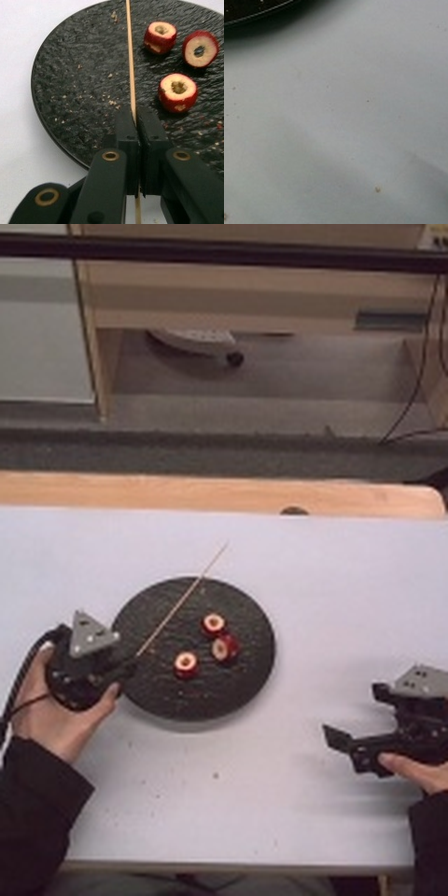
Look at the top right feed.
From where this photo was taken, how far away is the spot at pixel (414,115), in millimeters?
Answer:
136 millimeters
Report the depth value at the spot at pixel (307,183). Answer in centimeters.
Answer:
12.1 centimeters
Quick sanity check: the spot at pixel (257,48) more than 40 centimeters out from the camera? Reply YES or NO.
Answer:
NO
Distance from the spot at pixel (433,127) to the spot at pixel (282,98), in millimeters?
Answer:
78 millimeters
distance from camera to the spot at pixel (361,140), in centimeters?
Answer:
13.1 centimeters
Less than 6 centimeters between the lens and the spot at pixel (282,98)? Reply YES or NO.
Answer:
NO
